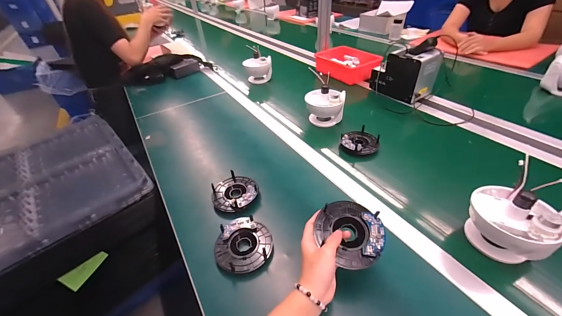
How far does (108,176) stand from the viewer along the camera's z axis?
0.744 metres

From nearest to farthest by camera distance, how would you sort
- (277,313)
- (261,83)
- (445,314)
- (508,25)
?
(277,313) → (445,314) → (261,83) → (508,25)

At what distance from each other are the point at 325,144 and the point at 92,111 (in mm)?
1153

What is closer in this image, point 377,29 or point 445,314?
point 445,314

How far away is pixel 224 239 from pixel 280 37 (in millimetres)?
2203

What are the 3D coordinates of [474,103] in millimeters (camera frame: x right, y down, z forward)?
(991, -281, 1253)

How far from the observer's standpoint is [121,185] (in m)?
0.705

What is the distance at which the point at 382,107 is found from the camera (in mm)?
906

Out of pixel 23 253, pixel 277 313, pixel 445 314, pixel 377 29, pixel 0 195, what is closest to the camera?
pixel 277 313

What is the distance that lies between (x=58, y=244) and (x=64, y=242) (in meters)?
0.011

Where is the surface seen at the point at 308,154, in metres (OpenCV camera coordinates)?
(0.075, -0.009, 0.661)

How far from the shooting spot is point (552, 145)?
0.667m

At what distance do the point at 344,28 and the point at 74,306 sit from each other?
1.962 meters

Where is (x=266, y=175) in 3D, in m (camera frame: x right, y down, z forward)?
(-0.043, 0.051, 0.710)

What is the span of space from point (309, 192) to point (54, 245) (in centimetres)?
61.9

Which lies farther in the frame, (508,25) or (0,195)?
(508,25)

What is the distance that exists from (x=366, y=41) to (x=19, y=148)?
1.832 m

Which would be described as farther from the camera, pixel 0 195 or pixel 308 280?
pixel 0 195

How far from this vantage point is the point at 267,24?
254.0 centimetres

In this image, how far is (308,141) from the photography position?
3.250 feet

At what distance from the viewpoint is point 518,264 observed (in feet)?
1.314

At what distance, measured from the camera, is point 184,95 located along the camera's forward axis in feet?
3.766

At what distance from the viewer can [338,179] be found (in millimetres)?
590
